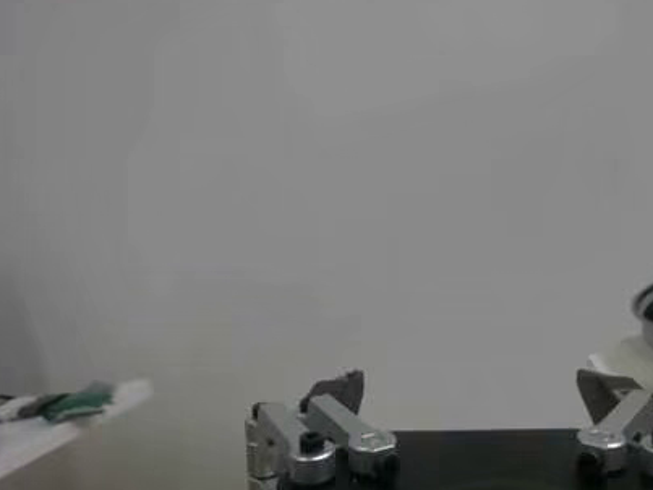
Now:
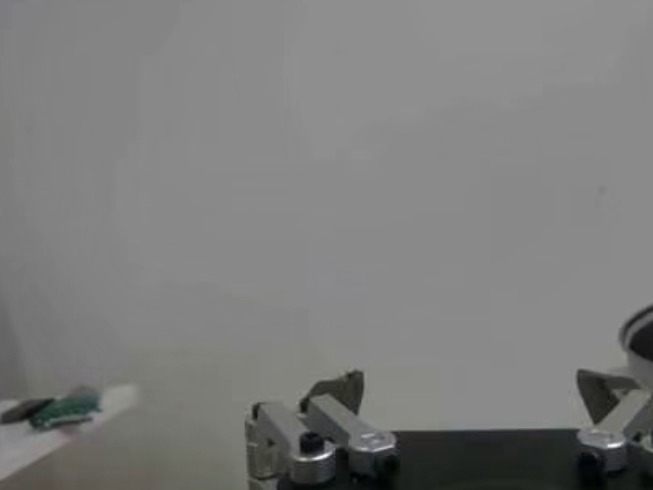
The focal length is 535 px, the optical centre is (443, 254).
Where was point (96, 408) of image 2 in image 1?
[108, 400]
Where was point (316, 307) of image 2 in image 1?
[326, 297]
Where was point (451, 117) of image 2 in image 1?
[455, 99]
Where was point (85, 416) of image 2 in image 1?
[97, 408]
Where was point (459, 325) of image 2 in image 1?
[471, 310]
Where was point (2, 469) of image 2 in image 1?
[15, 460]
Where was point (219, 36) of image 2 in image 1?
[220, 28]
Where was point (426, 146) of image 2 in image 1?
[431, 129]
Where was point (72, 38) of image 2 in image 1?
[76, 37]
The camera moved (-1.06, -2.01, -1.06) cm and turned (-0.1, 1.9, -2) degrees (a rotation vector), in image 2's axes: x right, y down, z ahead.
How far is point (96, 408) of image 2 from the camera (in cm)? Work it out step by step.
Match in image 1: (108, 400)
Lens distortion: small
Corrected for the turn = (108, 400) rotated by (0.1, -1.9, 2) degrees = (78, 390)
Disparity in x = 78 - 96 = -18 px
Pixels from centre = 78 - 443 = -365 px
Depth = (focal length * move right - pixels from centre * move ahead) / disparity = (535 * (-1.06) - (-365) * (-1.06)) / (-18) = (-567.1 - 386.9) / (-18) = -954 / (-18) = 53.0 cm
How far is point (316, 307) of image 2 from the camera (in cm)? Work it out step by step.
Match in image 1: (326, 297)
Lens distortion: small
Corrected for the turn = (326, 297) rotated by (0.1, -1.9, 2) degrees = (306, 292)
Disparity in y = 292 - 307 = -15 px
Pixels from centre = 292 - 254 = 38 px
Depth = (focal length * move down - pixels from centre * move ahead) / disparity = (535 * (-2.01) - 38 * (-1.06)) / (-15) = (-1075.35 - (-40.28)) / (-15) = -1035.07 / (-15) = 69.0 cm
